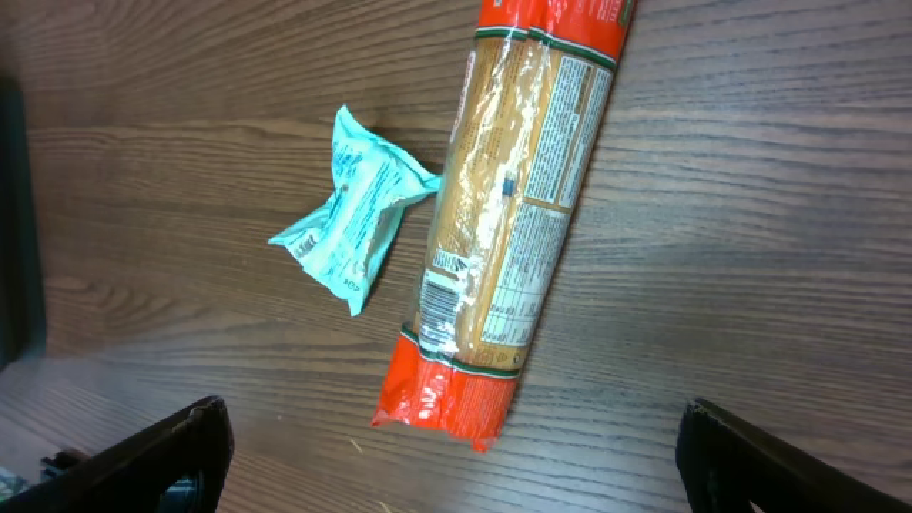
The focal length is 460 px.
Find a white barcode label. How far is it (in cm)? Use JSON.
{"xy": [442, 294], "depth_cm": 26.2}
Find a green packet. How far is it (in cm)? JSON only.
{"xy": [337, 241], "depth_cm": 31.1}
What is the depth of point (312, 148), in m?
0.356
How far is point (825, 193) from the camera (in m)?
0.226
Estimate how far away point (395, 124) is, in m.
0.324
